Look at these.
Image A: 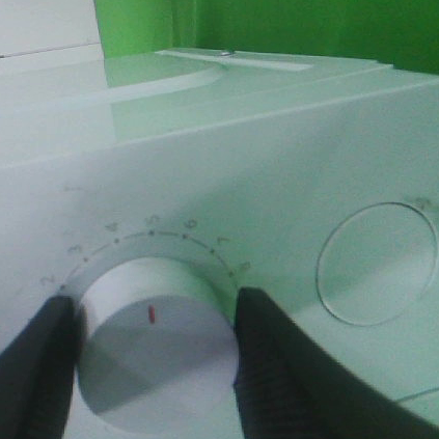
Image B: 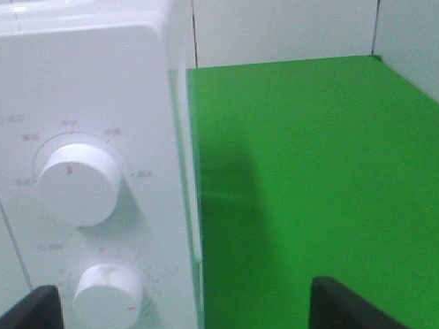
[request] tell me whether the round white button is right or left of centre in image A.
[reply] right
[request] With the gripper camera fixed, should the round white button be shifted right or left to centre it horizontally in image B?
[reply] right
